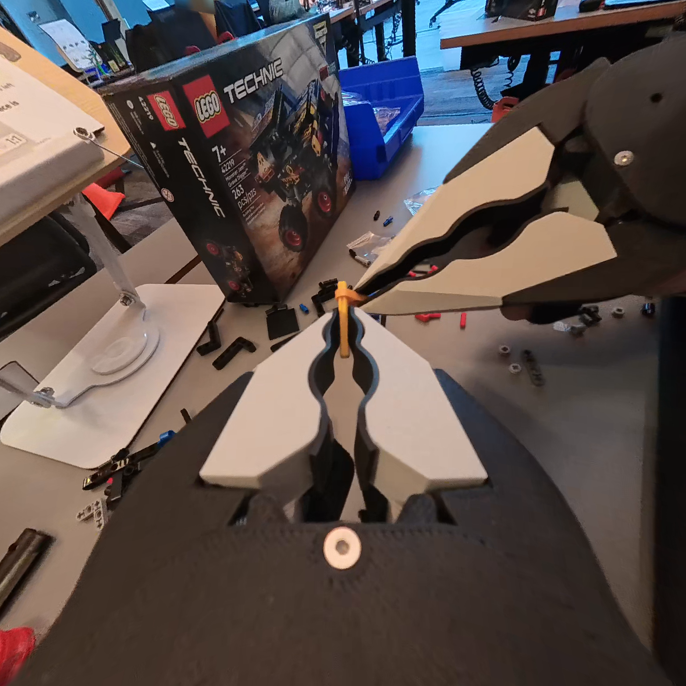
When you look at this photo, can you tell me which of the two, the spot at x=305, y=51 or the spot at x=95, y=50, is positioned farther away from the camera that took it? the spot at x=95, y=50
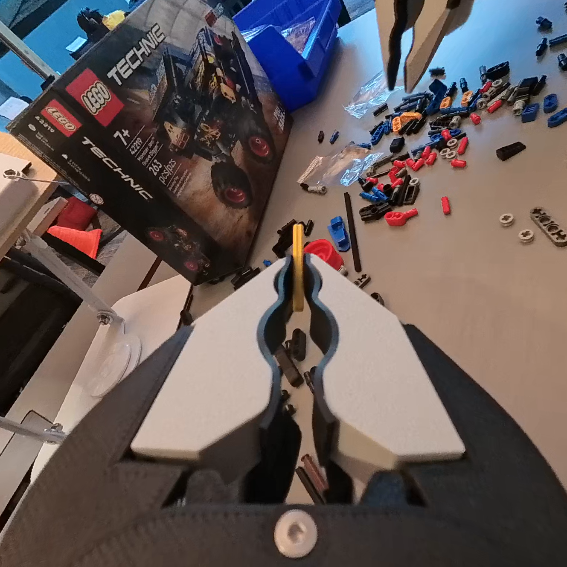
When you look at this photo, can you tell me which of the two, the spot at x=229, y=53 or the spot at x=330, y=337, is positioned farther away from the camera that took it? the spot at x=229, y=53
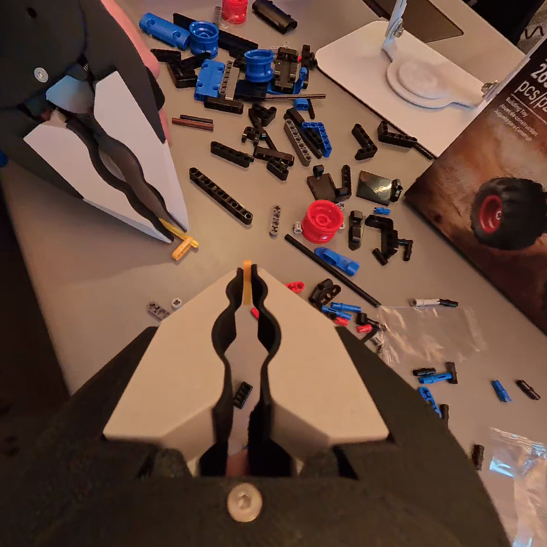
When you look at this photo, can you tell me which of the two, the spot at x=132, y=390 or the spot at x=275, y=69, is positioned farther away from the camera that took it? the spot at x=275, y=69
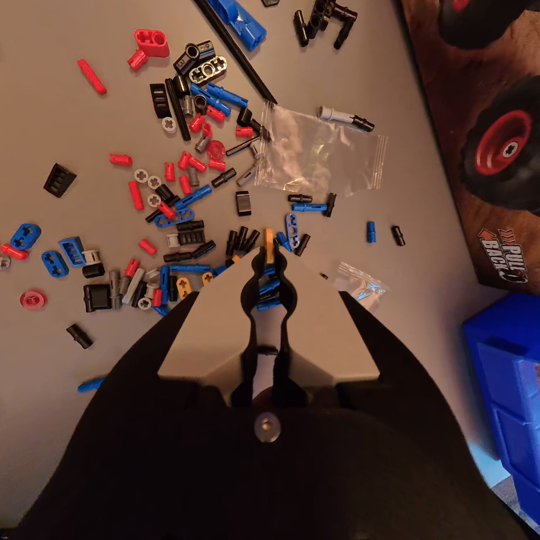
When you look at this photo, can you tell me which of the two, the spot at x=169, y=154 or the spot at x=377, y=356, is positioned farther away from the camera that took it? the spot at x=169, y=154
